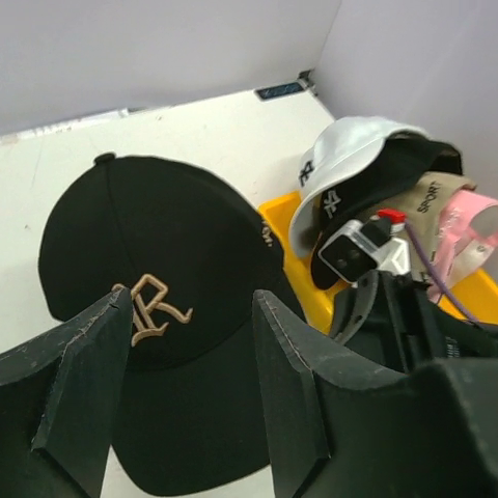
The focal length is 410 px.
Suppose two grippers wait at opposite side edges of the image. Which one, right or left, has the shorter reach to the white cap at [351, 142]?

Right.

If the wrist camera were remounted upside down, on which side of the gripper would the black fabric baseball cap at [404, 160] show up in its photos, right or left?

Left.

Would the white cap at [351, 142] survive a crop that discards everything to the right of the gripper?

No.

